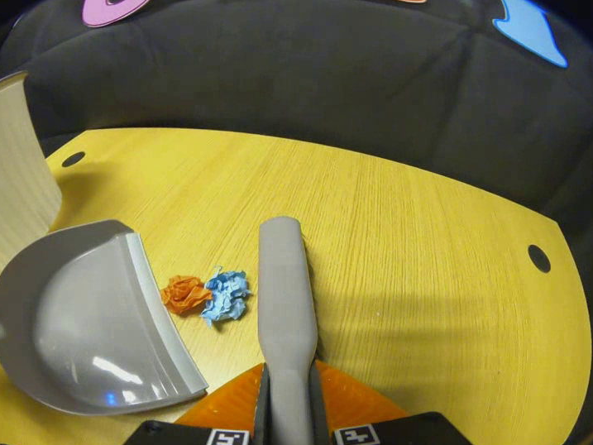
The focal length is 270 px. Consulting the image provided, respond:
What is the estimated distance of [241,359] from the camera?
16.6cm

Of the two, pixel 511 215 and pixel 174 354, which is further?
pixel 511 215

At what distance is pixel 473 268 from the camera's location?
0.794 feet

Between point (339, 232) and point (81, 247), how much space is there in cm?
28.1

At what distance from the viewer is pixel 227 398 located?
0.09 m

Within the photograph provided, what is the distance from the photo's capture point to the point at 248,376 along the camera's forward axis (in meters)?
0.11

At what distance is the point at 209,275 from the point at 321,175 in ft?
0.67

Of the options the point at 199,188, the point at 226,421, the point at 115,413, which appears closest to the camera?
the point at 226,421

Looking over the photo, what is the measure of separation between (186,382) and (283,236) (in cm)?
14.3

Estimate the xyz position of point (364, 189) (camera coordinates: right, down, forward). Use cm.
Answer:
(8.6, -4.9, 32.8)

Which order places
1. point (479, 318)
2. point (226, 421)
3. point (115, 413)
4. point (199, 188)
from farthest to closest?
point (199, 188) → point (479, 318) → point (115, 413) → point (226, 421)

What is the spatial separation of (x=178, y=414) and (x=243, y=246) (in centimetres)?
17.6

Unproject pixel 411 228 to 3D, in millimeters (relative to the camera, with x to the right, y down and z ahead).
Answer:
(130, 5, 280)

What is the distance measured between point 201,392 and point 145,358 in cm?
5.5

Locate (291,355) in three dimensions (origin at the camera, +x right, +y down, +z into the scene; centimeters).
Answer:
(-0.2, 7.1, 11.1)

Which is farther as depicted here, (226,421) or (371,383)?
(371,383)

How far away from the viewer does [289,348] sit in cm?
11.4

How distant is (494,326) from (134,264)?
14.21 inches

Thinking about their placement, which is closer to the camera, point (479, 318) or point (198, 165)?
point (479, 318)

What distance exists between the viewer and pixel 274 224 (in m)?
0.19

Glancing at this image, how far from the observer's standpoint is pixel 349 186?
329 millimetres

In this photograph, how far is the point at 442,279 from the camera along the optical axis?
229 millimetres

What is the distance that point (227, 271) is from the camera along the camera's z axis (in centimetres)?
20.4
